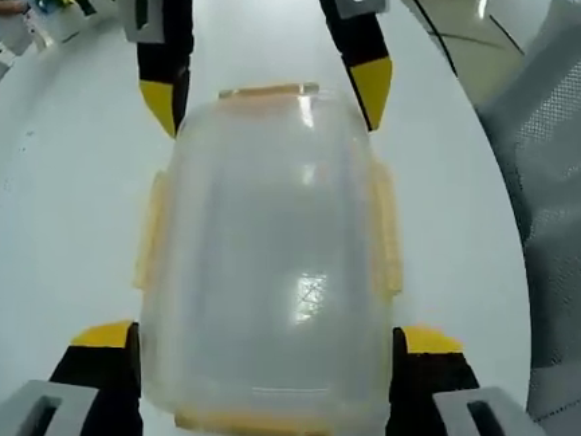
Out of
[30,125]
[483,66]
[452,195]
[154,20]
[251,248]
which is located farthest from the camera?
[483,66]

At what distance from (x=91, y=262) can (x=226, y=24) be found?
0.359 meters

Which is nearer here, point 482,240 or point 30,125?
point 482,240

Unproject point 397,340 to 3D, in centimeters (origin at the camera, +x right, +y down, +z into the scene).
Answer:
(4.0, 4.5, 9.3)

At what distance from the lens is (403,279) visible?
0.176 metres

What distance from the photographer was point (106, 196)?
0.740ft

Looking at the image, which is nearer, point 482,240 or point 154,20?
point 154,20

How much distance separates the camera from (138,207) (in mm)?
217

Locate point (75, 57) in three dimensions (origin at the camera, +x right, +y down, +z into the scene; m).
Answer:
(-0.442, -0.327, 0.389)

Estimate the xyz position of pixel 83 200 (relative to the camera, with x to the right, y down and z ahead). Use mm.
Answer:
(-203, -13, 227)

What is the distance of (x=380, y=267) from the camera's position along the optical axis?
0.484 ft

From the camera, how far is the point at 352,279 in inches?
5.78

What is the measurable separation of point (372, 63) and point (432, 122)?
146 mm

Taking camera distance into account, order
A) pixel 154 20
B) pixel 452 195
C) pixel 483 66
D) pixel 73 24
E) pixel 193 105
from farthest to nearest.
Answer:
pixel 483 66, pixel 73 24, pixel 193 105, pixel 452 195, pixel 154 20

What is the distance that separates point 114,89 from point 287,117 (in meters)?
0.281

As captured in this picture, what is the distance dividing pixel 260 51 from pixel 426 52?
0.203m

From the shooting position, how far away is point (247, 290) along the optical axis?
0.497 feet

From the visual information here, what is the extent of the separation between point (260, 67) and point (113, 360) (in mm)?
298

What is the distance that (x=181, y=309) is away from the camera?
14.6 cm

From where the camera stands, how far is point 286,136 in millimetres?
184

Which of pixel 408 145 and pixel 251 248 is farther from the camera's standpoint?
pixel 408 145

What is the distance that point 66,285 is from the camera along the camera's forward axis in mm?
190

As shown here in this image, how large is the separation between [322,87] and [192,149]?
5.81 inches
